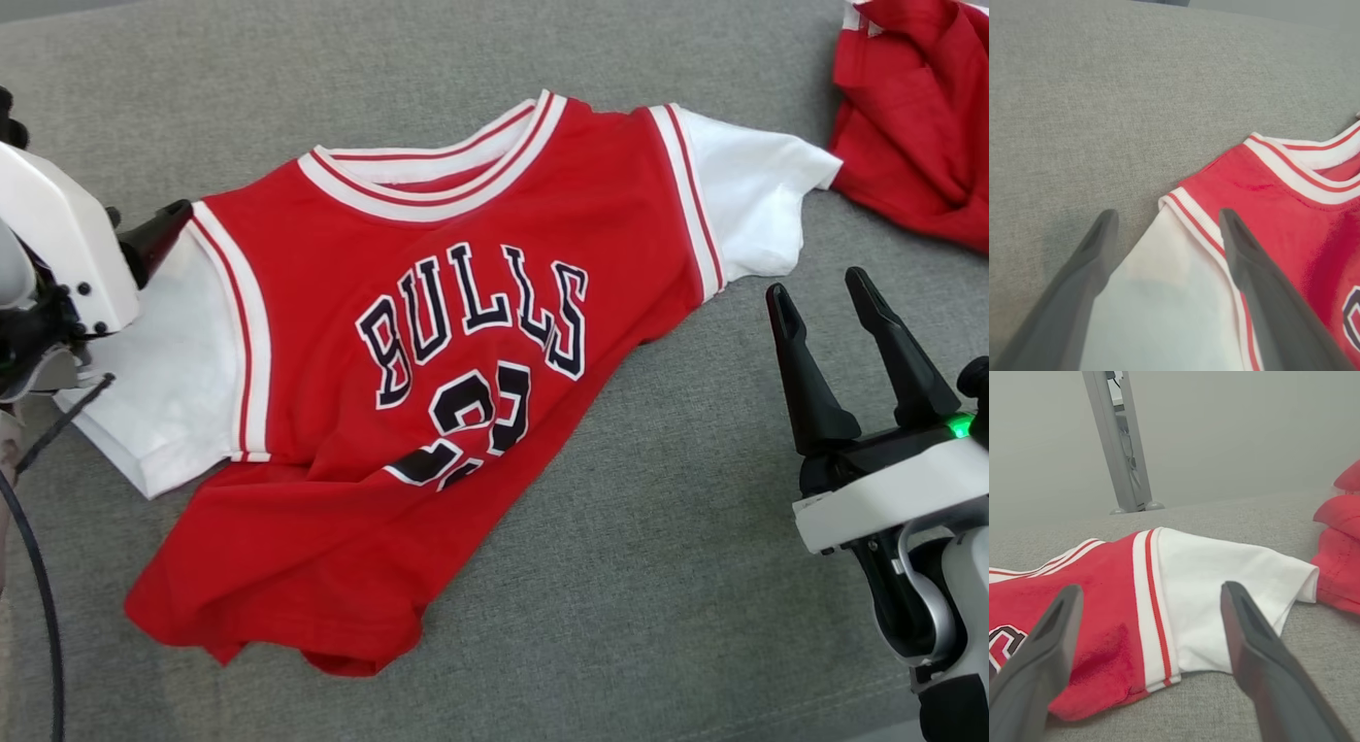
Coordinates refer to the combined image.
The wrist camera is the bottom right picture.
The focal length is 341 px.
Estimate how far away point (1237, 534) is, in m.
0.30
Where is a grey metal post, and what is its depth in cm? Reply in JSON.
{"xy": [1109, 402], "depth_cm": 57.1}
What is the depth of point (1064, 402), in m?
0.57
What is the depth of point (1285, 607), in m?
0.21
